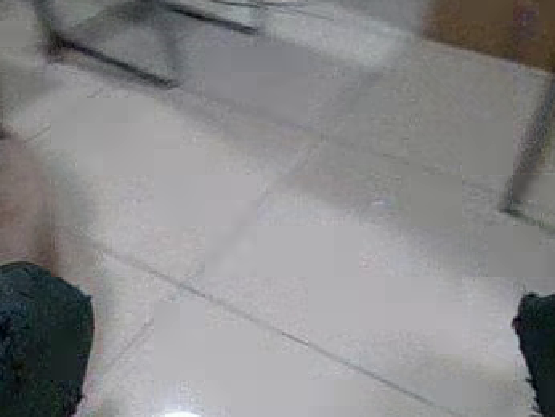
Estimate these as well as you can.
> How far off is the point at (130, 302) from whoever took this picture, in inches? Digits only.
41.7
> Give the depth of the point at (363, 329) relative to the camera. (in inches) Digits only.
40.6
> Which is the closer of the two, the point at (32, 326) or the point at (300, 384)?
point at (32, 326)
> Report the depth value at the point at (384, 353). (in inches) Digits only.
39.3
